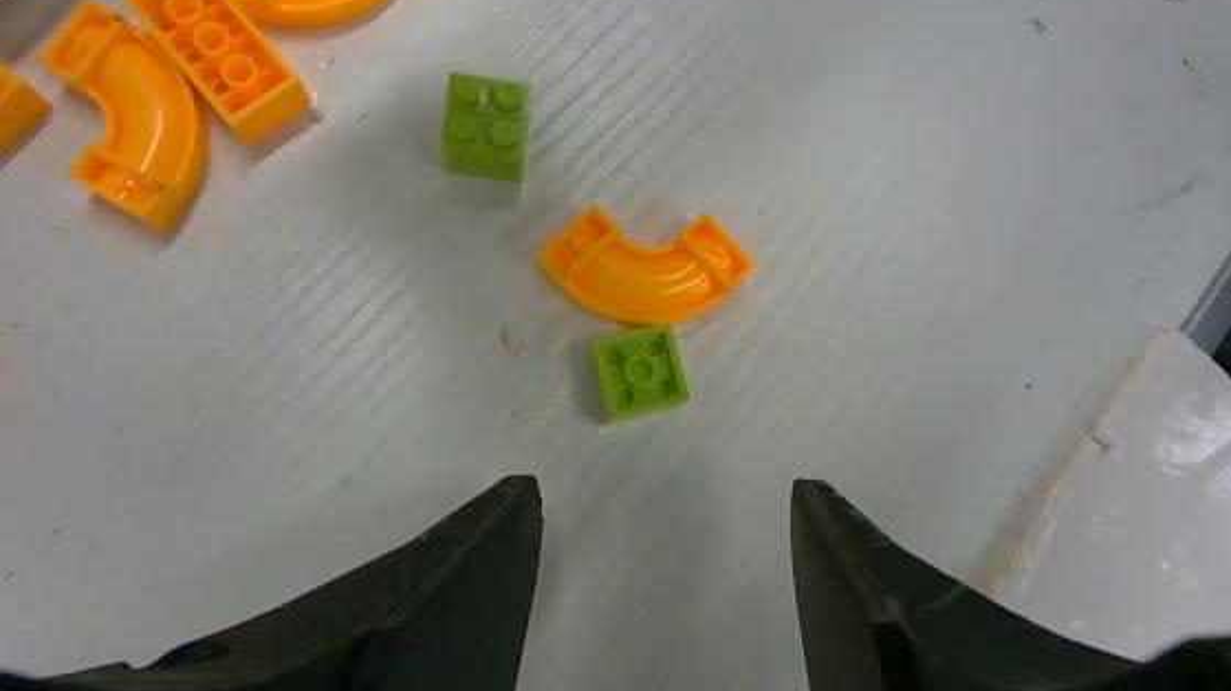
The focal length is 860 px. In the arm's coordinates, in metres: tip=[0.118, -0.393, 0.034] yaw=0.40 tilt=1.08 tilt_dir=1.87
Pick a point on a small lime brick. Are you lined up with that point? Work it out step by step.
Small lime brick: pixel (639, 364)
Spot straight below the gripper: (654, 507)
Error right in the image ~ -0.004 m
Error up in the image ~ 0.028 m
Image right, in the arm's axes = (cos(yaw), sin(yaw)) = (cos(0.40), sin(0.40)) = (0.921, 0.389)
Image up, in the arm's axes = (-sin(yaw), cos(yaw)) = (-0.389, 0.921)
Move = error right * image right + error up * image up = -0.004 * (0.921, 0.389) + 0.028 * (-0.389, 0.921) = (-0.015, 0.024) m
New position = tip + move = (0.118, -0.393) + (-0.015, 0.024) = (0.103, -0.369) m
Distance to move = sqrt((-0.015)**2 + 0.024**2) = 0.028 m
Lined up (within 0.02 m)? 0.028 >= 0.02, so no
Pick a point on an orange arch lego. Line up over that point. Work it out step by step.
Orange arch lego: pixel (628, 282)
Spot straight below the gripper: (654, 507)
Error right in the image ~ -0.007 m
Error up in the image ~ 0.045 m
Image right, in the arm's axes = (cos(yaw), sin(yaw)) = (cos(0.40), sin(0.40)) = (0.921, 0.389)
Image up, in the arm's axes = (-sin(yaw), cos(yaw)) = (-0.389, 0.921)
Move = error right * image right + error up * image up = -0.007 * (0.921, 0.389) + 0.045 * (-0.389, 0.921) = (-0.024, 0.039) m
New position = tip + move = (0.118, -0.393) + (-0.024, 0.039) = (0.094, -0.354) m
Distance to move = sqrt((-0.024)**2 + 0.039**2) = 0.046 m
Lined up already (within 0.02 m)? 0.046 >= 0.02, so no
